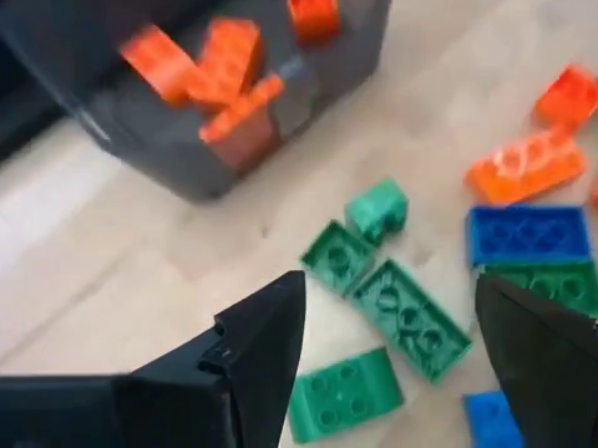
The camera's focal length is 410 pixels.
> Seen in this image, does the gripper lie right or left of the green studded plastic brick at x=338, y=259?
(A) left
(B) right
B
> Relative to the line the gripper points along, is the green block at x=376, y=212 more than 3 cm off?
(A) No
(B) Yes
A
